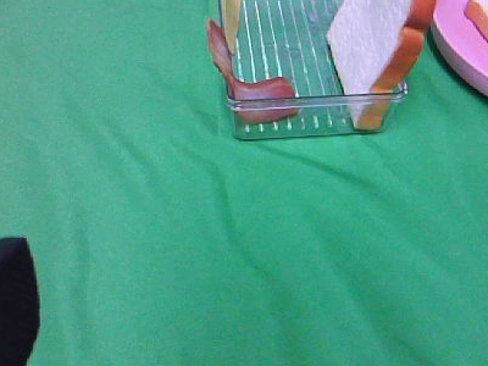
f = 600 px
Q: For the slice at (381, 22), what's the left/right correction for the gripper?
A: Right: 78 mm.
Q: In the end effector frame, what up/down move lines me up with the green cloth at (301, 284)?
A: Down: 166 mm.
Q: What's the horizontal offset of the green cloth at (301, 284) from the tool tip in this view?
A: Right: 18 mm.
